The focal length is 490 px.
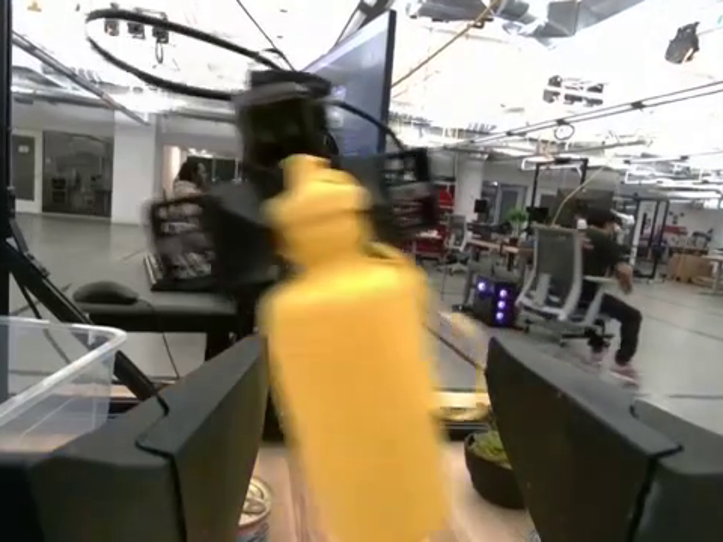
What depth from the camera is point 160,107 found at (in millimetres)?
5108

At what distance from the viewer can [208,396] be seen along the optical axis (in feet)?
0.242

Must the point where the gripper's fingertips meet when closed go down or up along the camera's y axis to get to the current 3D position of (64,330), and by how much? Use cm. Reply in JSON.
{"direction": "down", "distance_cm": 4.9}

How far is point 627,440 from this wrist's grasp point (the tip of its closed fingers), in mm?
54

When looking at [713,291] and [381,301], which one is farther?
[713,291]

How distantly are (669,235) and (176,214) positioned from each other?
6622 mm

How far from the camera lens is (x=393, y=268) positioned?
254 mm

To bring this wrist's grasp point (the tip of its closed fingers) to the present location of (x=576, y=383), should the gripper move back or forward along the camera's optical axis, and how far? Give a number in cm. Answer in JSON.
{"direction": "back", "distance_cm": 2.6}

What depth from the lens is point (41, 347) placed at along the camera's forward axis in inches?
21.42

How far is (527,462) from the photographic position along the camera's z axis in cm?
9.0

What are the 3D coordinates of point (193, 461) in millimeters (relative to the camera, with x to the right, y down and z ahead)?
(-22, 25, 63)

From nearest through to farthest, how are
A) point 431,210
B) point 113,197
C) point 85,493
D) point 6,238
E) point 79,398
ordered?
1. point 85,493
2. point 431,210
3. point 79,398
4. point 6,238
5. point 113,197

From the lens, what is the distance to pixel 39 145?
16.410ft

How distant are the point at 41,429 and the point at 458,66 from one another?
18.014 ft

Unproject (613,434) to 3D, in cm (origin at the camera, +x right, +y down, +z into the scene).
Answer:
(3.4, 2.2, 6.7)

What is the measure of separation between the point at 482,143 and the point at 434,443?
5587 millimetres

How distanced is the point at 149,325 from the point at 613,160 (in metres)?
5.705

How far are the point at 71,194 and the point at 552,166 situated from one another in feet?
17.257

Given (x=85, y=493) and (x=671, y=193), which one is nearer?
(x=85, y=493)

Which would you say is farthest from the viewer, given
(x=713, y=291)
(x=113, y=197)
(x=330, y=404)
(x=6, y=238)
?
(x=713, y=291)

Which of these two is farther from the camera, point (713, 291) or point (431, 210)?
point (713, 291)

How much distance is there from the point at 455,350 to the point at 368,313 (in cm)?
387.9

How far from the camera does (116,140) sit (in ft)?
16.694

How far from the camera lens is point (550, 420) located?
0.269ft

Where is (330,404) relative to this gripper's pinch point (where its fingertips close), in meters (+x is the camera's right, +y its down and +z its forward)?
(-0.019, 0.044, 0.125)

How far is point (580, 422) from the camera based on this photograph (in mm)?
74

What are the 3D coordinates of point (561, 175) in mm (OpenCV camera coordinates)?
(2203, -1060, 5598)
